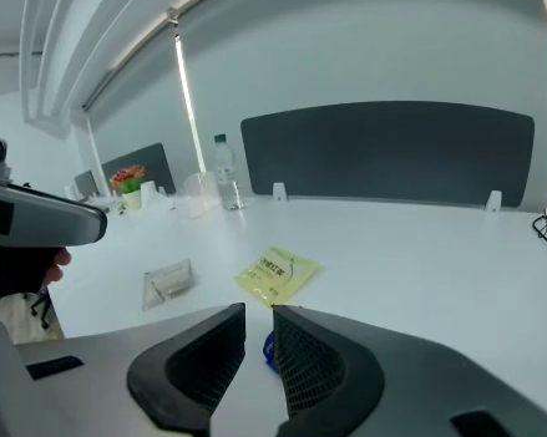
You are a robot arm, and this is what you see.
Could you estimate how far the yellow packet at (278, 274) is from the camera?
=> The range from the camera to the yellow packet at (278, 274) is 26.8 centimeters.
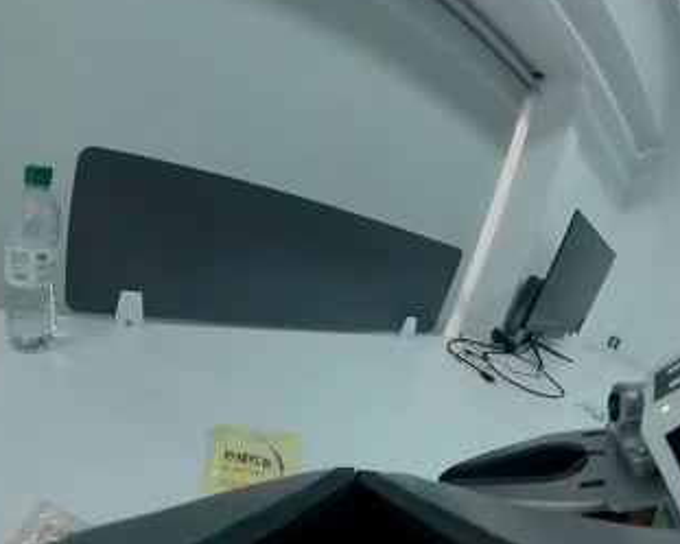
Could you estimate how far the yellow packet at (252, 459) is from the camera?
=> The range from the camera to the yellow packet at (252, 459) is 27.0 centimeters.
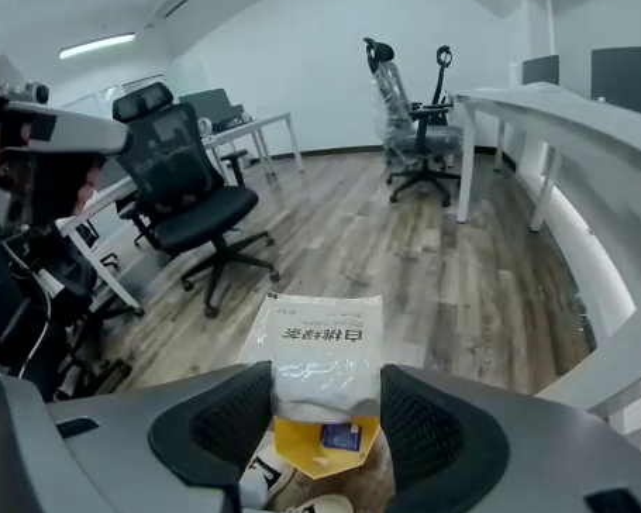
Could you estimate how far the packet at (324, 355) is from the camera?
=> The range from the camera to the packet at (324, 355) is 10.1 centimeters.
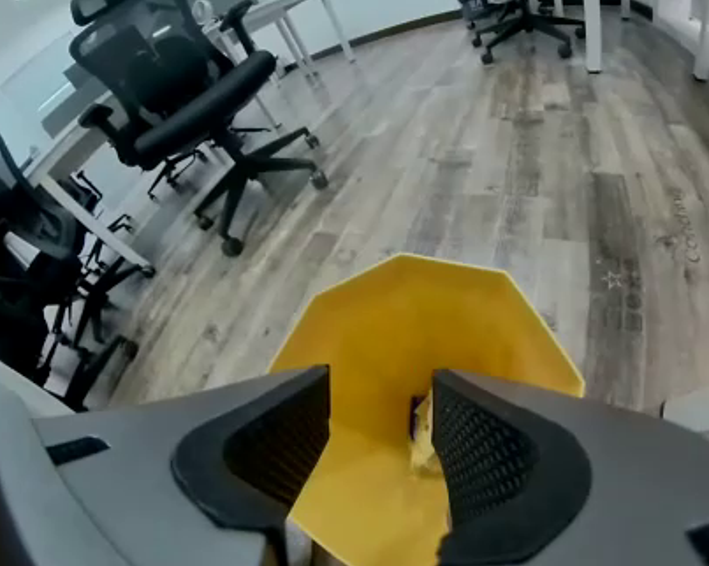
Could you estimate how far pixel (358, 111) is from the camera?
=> The range from the camera to pixel (358, 111) is 116.8 centimeters.
